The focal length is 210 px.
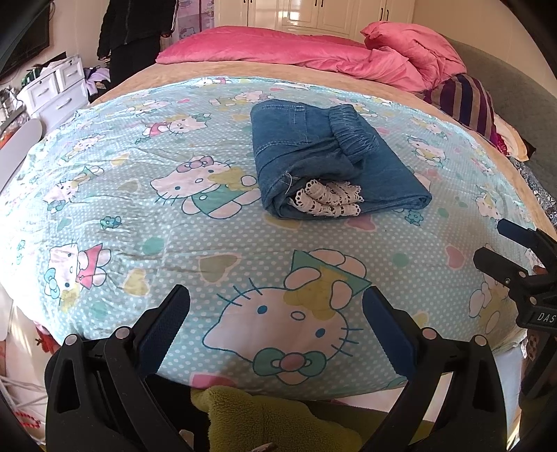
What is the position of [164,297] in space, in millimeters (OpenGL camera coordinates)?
(-85, -52, -139)

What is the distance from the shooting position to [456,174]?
280mm

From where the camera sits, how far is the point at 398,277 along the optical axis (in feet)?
0.525

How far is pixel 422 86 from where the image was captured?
665 millimetres

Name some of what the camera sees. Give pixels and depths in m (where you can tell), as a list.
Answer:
- blue denim pants (334, 160): 0.180 m
- green plush fabric (272, 420)
- pink duvet (313, 56): 0.646 m
- light-blue cartoon-cat sheet (139, 216): 0.186 m
- striped cushion (467, 101)

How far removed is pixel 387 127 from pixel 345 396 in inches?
17.16

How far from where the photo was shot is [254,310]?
14.3 cm

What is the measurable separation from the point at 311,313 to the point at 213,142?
25.0 centimetres

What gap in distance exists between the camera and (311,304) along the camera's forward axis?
148 mm

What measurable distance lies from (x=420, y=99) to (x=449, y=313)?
94.9 cm

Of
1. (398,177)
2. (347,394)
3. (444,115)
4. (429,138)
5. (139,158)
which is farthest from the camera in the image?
(444,115)

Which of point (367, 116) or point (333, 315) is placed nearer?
point (333, 315)

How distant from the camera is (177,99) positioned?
1.268ft

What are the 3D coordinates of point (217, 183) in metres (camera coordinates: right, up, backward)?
(-0.064, 0.048, -0.218)

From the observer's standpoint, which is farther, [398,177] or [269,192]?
[398,177]

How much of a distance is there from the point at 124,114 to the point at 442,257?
2.110ft

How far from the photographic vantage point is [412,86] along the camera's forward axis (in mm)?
666

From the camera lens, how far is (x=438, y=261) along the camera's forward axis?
164 millimetres
